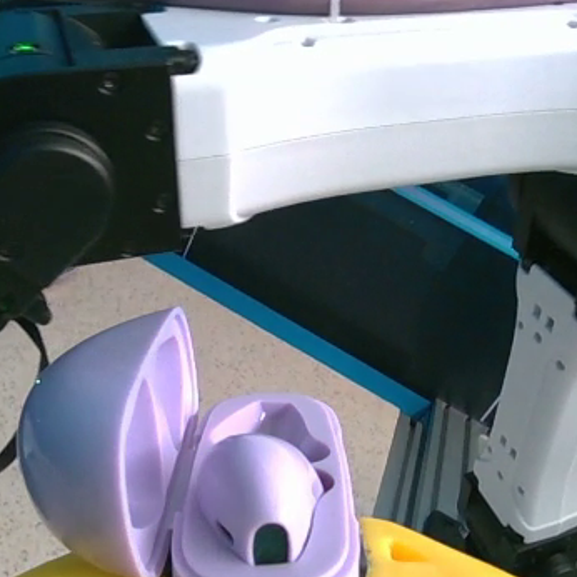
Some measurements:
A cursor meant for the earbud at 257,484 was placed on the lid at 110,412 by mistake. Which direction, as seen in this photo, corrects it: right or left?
Right
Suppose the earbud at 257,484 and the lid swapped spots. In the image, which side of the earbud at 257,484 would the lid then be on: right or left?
Right
